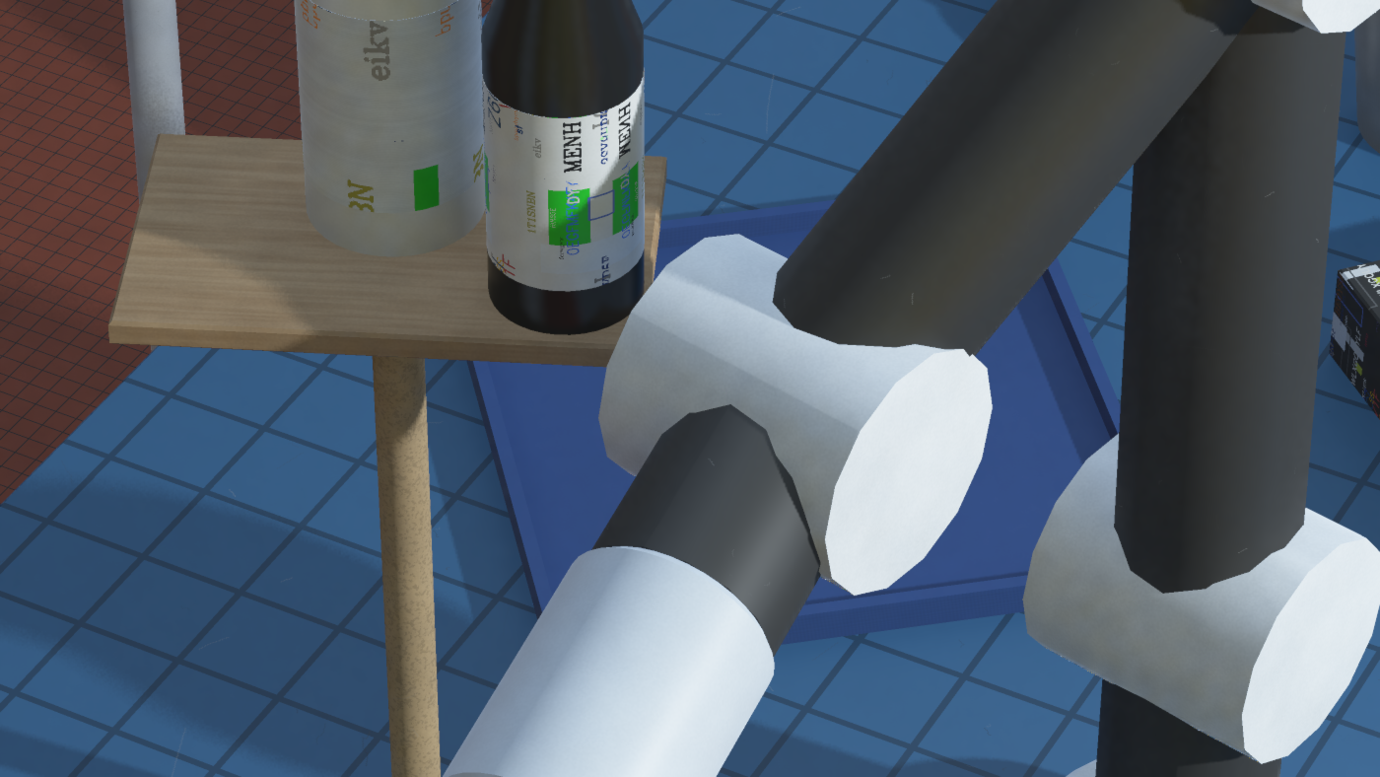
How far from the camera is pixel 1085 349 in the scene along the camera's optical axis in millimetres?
1749

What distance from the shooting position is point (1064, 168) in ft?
4.274

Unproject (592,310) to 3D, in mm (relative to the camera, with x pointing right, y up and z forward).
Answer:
(-26, 21, 1378)

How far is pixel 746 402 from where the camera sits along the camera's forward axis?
1317 mm

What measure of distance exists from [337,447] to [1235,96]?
0.490 metres

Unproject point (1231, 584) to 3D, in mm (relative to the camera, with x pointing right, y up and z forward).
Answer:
(150, -54, 1427)

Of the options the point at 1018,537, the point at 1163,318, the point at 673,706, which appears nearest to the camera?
the point at 673,706

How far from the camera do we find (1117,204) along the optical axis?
1.831 m

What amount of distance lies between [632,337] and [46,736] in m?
0.357

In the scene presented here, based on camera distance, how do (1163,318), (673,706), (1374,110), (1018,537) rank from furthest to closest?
(1374,110) > (1018,537) > (1163,318) > (673,706)

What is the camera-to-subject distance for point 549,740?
4.129 feet

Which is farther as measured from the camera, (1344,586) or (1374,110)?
(1374,110)

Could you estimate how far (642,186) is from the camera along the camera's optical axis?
4.497 feet

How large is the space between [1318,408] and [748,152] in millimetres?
241

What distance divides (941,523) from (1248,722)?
131mm

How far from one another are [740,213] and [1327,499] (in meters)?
0.240

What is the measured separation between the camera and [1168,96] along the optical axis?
130.4cm

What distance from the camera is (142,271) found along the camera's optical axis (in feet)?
4.601

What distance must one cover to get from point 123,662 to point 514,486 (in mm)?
144

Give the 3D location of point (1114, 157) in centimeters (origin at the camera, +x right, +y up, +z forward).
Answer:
(10.8, 5.9, 130.8)

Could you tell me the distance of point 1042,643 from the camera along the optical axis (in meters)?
1.480
